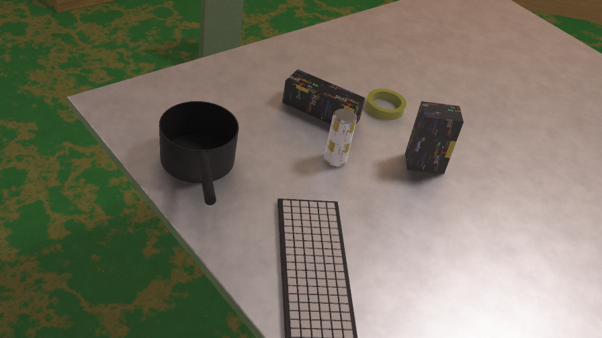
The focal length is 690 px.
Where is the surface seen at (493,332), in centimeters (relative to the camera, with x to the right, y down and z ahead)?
(36.2, 30.8, 129.6)

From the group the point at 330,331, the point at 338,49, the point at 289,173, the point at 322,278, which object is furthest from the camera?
the point at 338,49

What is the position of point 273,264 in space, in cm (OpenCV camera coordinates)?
(-5.4, 18.7, 134.5)

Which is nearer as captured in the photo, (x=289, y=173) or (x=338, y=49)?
(x=289, y=173)

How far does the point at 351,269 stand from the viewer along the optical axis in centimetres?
136.3

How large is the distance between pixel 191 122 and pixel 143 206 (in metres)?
0.953

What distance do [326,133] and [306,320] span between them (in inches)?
22.42

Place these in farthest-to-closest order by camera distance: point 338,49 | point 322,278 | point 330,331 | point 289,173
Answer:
point 338,49
point 289,173
point 322,278
point 330,331

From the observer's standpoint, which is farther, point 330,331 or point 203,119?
point 203,119

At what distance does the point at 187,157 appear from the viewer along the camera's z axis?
143.3 cm

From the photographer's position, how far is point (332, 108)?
167.1 cm

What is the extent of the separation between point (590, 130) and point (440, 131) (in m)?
0.555

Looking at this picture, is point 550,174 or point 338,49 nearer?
point 550,174

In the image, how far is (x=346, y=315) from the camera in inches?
49.49

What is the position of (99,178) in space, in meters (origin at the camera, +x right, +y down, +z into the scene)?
(-0.736, 0.033, 2.517)

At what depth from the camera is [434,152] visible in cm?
157.5

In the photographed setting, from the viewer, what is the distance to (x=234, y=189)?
58.48 inches

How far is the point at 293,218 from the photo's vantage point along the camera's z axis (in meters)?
1.422

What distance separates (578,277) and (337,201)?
52.4 cm

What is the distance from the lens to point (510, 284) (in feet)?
4.562

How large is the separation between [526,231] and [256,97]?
0.724 meters

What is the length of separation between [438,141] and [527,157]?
0.300 m

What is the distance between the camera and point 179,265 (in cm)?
226.9
